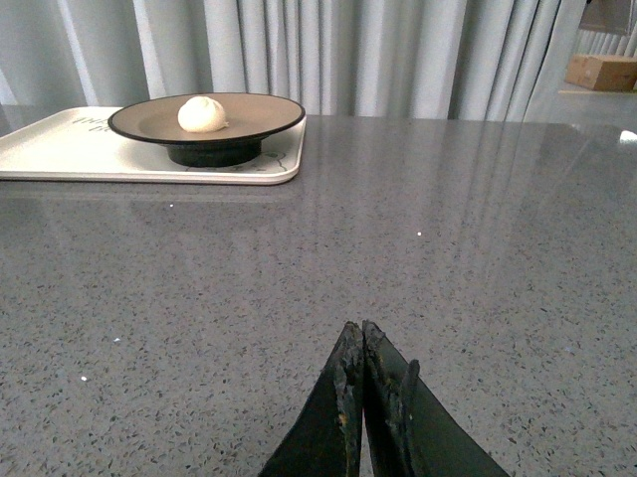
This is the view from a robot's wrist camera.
Operator: What's the distance to the point at [93, 187] from the camera position in inches?
Robot: 16.3
Operator: Which object has the greater depth, the point at [588, 329] or the point at [555, 214]?
Robot: point at [555, 214]
Operator: Given 10 inches, is the point at [168, 80] nearer the camera than that? (Y/N)
Robot: N
Operator: Can you tell how far the point at [552, 66] is from the camera in inches?
Robot: 23.7
Operator: How far away does the point at [524, 95] sit from the point where this was shot in inches?
Robot: 24.9
Operator: How far is the point at [23, 319] from where the picture was taken in inches?
Robot: 9.6
Operator: How far are the point at [555, 214] and the point at [588, 329] from each other in inches?
Robot: 6.6
